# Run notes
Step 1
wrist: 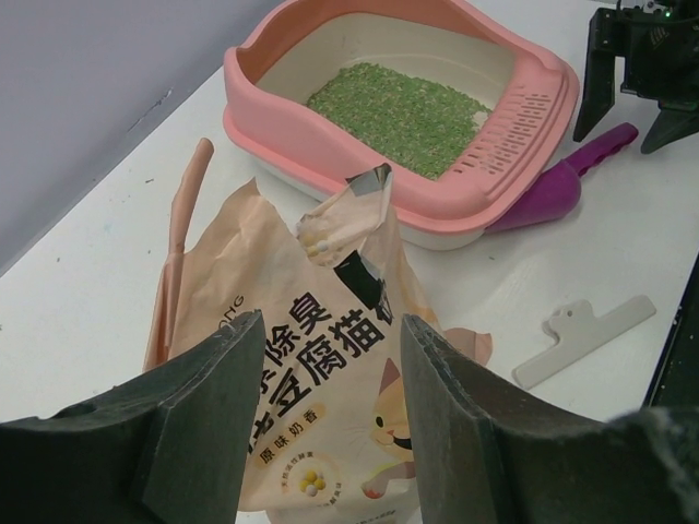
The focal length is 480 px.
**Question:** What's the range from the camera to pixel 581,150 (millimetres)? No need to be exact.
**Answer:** 521 mm

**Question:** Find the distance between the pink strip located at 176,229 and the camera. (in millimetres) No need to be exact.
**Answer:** 241 mm

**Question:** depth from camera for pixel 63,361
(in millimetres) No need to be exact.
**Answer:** 516 mm

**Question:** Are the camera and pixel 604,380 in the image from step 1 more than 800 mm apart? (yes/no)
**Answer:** no

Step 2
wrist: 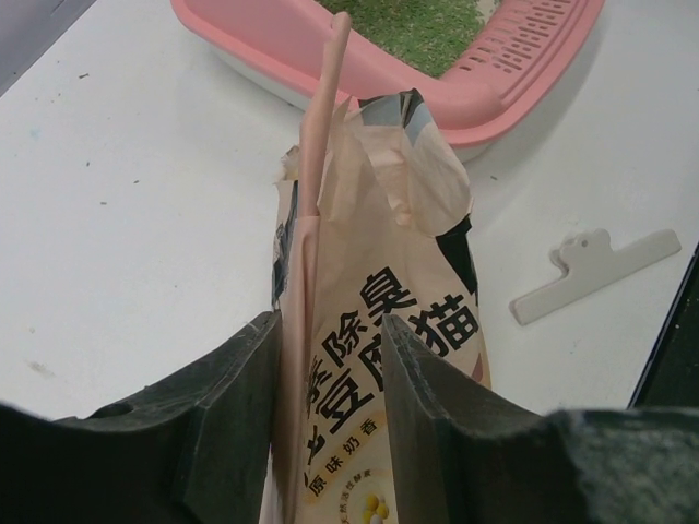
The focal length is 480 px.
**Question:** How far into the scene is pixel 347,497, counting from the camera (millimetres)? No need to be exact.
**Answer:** 225 mm

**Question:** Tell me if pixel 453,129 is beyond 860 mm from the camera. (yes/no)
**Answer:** no

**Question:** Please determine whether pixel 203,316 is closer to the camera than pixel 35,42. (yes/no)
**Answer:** yes

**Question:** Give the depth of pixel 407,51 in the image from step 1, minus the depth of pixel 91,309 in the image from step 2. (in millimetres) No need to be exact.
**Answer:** 213 mm

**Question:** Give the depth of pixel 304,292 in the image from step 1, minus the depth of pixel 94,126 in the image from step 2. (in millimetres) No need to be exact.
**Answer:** -209 mm

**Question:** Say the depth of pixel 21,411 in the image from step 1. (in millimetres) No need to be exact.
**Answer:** 494 mm

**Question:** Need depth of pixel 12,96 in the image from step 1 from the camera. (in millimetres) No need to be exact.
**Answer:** 563 mm

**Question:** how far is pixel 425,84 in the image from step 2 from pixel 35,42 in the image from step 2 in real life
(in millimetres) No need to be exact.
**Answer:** 492 mm

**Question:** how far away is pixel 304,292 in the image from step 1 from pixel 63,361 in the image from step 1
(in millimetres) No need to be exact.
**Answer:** 375 mm

